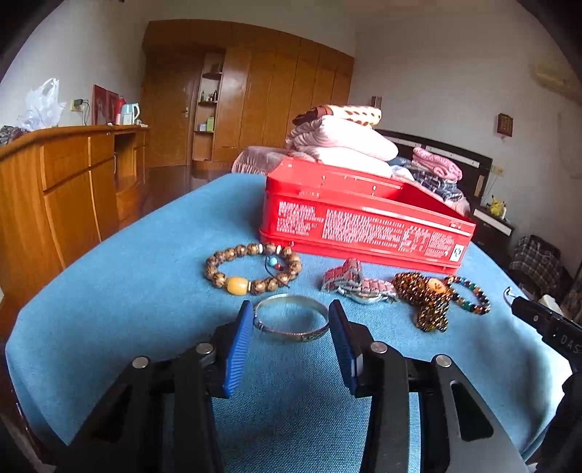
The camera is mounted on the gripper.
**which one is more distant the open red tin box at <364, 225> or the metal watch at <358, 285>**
open red tin box

